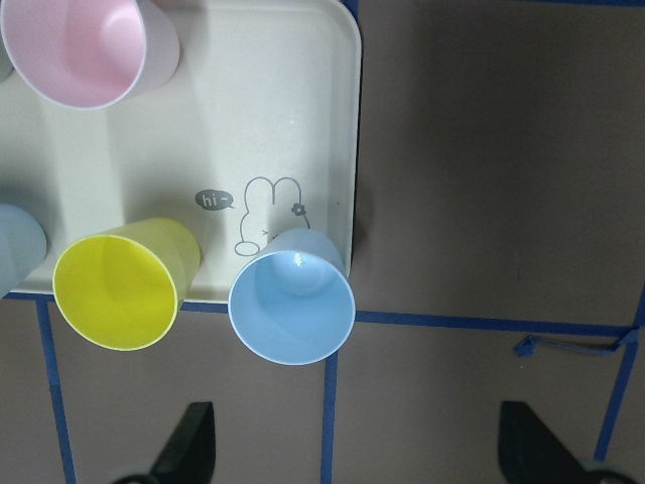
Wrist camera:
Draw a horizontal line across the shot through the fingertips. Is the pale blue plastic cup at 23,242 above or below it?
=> above
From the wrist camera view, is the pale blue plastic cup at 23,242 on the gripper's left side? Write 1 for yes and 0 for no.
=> 1
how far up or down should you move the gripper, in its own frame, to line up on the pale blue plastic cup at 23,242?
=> 3.9 cm up
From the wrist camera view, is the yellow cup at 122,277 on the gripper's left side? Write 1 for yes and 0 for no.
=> 1
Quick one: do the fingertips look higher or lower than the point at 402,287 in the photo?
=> lower
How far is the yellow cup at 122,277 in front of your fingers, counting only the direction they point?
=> 17.0 cm
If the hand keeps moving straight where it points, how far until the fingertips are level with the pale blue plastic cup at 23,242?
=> 17.2 cm
